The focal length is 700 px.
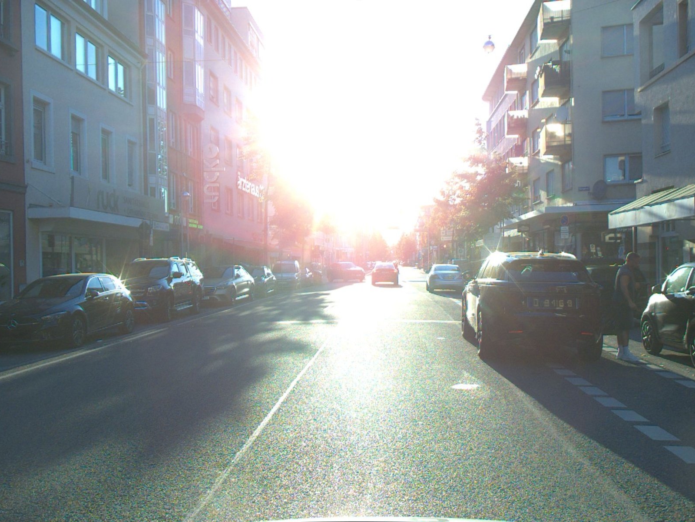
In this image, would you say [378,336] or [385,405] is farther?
[378,336]

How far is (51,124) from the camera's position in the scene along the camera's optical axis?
72.7ft

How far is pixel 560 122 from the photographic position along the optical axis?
35900 millimetres

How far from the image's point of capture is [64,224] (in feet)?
71.5

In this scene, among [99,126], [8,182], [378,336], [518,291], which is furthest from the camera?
[99,126]

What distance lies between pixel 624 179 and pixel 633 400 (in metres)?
29.5

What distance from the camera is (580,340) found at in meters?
10.6

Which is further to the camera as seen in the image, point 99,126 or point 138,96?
point 138,96

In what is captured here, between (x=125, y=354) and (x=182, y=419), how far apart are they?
6099 mm

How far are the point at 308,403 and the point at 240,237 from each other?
136 ft

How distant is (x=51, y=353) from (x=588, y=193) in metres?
28.4

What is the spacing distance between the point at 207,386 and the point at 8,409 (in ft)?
7.39

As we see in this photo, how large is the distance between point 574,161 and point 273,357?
28.2 meters

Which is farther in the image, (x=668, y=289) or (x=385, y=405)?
(x=668, y=289)

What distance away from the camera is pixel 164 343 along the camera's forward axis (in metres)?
14.3

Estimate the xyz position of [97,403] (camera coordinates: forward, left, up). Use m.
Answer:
(8.13, 2.88, -1.56)

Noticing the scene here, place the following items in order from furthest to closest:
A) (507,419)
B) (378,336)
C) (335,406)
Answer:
(378,336) > (335,406) > (507,419)

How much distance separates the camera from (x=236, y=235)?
47064 millimetres

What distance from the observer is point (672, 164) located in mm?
23163

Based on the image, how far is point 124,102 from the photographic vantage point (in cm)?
2806

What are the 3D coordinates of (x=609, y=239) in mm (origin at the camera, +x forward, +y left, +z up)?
(35006, -13134, 1020)

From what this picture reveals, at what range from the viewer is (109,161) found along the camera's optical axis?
2704 cm

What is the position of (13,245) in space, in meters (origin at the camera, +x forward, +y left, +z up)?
(19.97, 9.46, 0.41)
